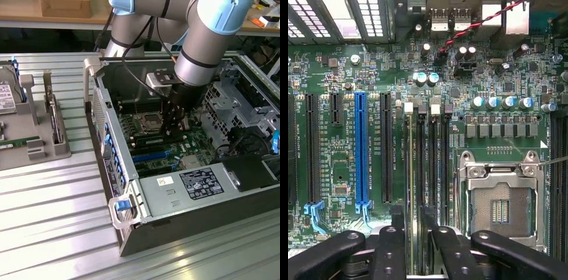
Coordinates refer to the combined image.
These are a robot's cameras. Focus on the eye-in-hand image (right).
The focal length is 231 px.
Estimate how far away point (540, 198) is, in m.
0.19
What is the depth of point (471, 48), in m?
0.18
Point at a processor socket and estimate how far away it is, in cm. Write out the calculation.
Location: (500, 204)
Edges: (462, 200), (543, 200)
Span in pixels = 543 − 462 = 81 px
Physical span ≈ 7.0 cm
Depth = focal length × physical span ÷ span in pixels = 231 × 7.0 ÷ 81 = 20.0 cm
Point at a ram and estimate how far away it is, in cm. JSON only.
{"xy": [411, 175], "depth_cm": 19.3}
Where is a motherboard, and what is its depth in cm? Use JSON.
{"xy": [344, 87], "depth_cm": 19.2}
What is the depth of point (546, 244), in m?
0.20
